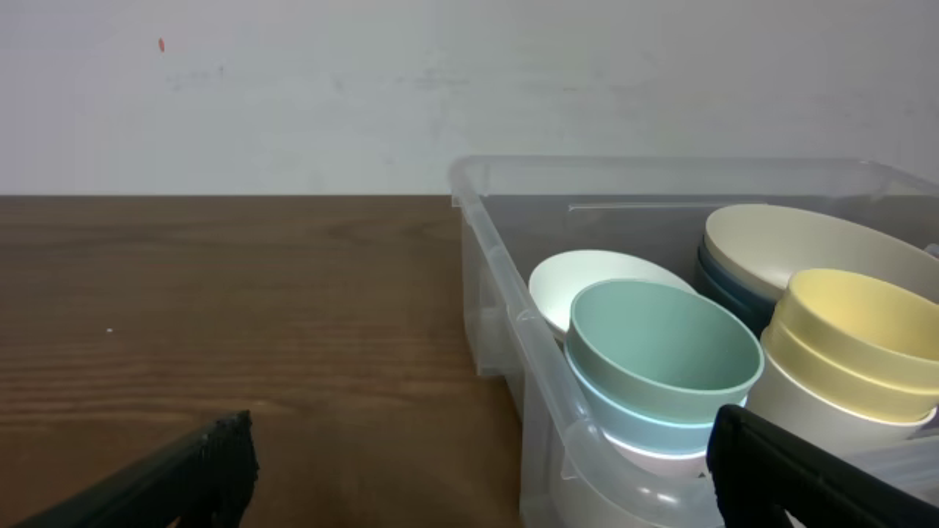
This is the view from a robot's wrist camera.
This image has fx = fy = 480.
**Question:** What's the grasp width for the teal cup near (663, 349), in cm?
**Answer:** 7.1 centimeters.

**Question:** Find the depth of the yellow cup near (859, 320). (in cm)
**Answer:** 25.3 centimeters.

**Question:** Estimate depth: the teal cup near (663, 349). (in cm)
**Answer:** 22.9 centimeters.

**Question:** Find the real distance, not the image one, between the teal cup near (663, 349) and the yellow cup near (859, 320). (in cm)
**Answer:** 11.8 centimeters.

